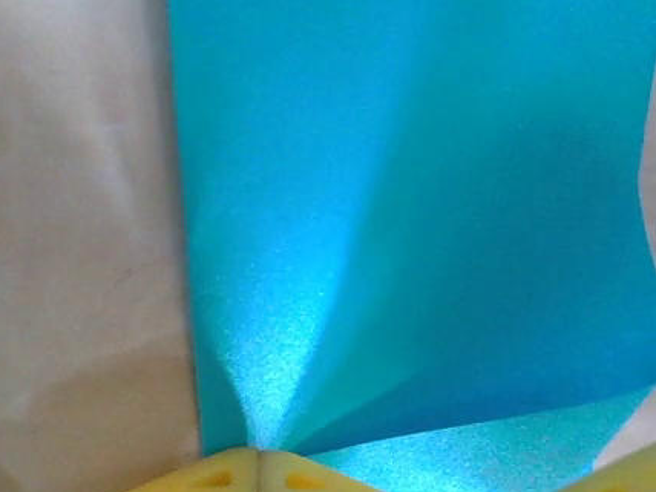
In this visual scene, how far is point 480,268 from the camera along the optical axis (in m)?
0.110

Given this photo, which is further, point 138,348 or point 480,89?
point 480,89

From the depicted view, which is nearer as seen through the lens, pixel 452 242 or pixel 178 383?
pixel 178 383

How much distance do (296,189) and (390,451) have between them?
0.054 meters

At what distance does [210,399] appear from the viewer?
0.085 metres

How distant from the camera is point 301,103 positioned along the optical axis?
3.17 inches

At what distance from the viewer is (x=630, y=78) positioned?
0.120 metres

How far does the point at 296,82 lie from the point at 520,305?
6.5cm

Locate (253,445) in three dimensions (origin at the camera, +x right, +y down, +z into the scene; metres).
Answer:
(-0.011, 0.030, 0.091)

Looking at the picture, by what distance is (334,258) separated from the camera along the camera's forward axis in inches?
3.56

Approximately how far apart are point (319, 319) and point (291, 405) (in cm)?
1.4

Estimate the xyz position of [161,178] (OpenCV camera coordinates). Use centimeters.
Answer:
(-2.1, -0.8, 7.3)

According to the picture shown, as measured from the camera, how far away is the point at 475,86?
9.8cm

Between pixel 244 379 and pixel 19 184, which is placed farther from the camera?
pixel 244 379

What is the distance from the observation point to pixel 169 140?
0.237 ft

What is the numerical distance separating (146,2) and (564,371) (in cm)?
11.1

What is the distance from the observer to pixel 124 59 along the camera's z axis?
6.7 cm
